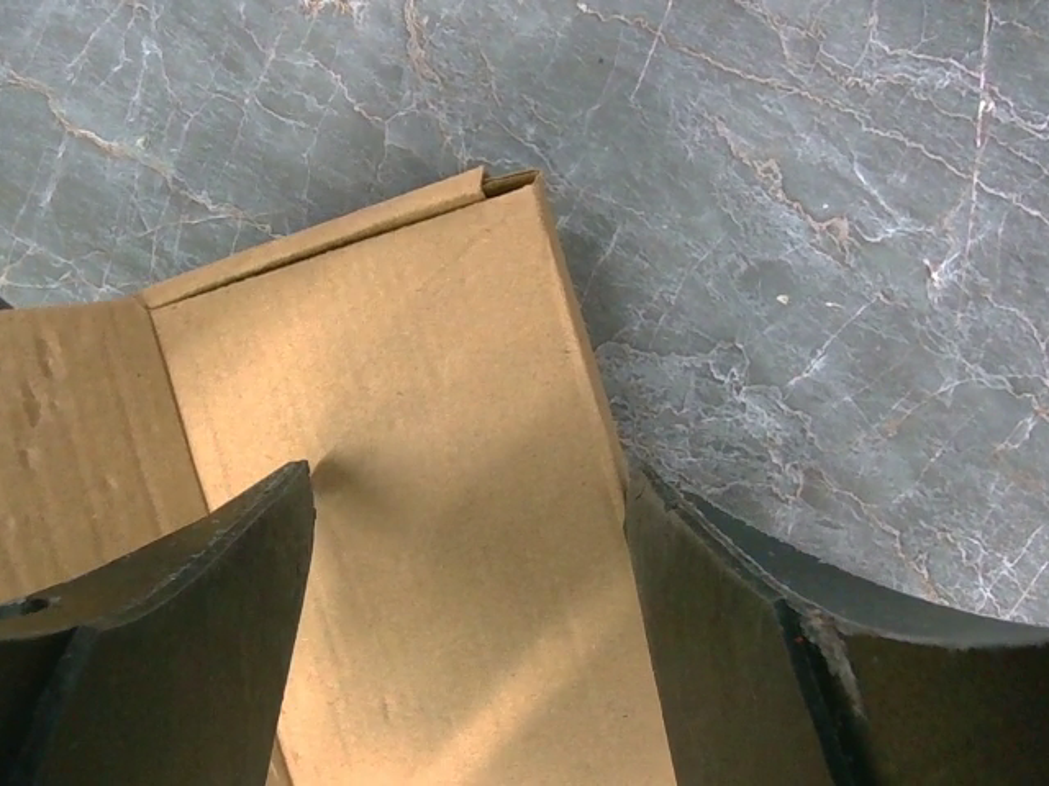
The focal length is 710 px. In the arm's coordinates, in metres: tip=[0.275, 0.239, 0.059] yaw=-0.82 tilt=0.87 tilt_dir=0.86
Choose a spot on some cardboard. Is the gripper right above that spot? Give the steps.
Cardboard: pixel (369, 351)
Where the gripper would land: (468, 474)
Offset right in the image ≈ -0.021 m
Offset up in the image ≈ 0.026 m
Image right, in the arm's axes = (cos(yaw), sin(yaw)) = (cos(-0.82), sin(-0.82)) = (0.682, -0.731)
Image up, in the arm's axes = (-sin(yaw), cos(yaw)) = (0.731, 0.682)
Move = offset right × image right + offset up × image up = -0.021 × (0.682, -0.731) + 0.026 × (0.731, 0.682) = (0.005, 0.033) m
Goal = tip + move = (0.275, 0.239) + (0.005, 0.033) = (0.280, 0.272) m
Distance to move = √(0.005² + 0.033²) = 0.033 m
Lined up (within 0.02 m)? 0.033 ≥ 0.02, so no
